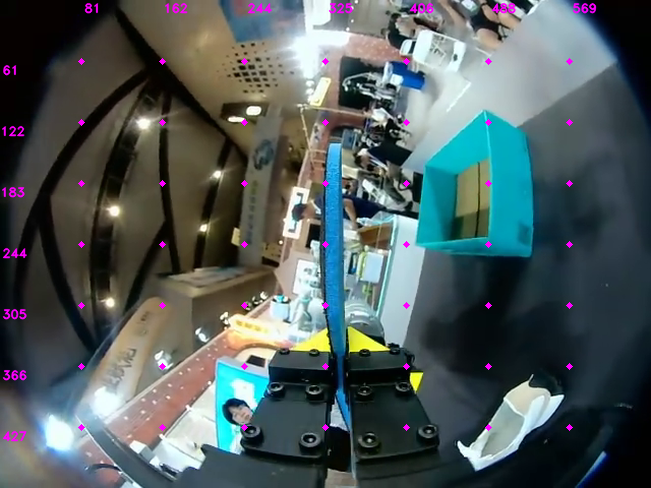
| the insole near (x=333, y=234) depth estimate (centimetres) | 8 |
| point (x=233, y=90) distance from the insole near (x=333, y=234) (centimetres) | 725 |
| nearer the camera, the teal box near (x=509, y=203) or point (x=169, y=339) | teal box near (x=509, y=203) |
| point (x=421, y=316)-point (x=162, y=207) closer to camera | point (x=421, y=316) |
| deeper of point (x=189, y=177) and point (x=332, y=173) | point (x=189, y=177) |
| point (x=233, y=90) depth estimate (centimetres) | 450 |
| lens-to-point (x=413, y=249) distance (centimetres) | 136 |
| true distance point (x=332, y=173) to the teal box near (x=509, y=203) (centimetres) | 39 |
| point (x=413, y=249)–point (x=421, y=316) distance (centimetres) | 65 |
